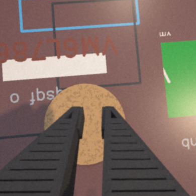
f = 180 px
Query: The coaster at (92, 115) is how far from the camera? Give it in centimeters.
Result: about 19.8 centimeters
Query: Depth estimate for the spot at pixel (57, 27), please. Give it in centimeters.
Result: about 20.9 centimeters
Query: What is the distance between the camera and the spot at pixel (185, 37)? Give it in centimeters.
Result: about 20.2 centimeters
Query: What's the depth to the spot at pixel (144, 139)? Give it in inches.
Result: about 7.8 inches
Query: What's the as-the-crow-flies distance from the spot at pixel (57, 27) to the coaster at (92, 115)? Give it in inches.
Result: about 4.2 inches
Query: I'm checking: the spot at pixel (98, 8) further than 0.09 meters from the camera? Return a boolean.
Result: true
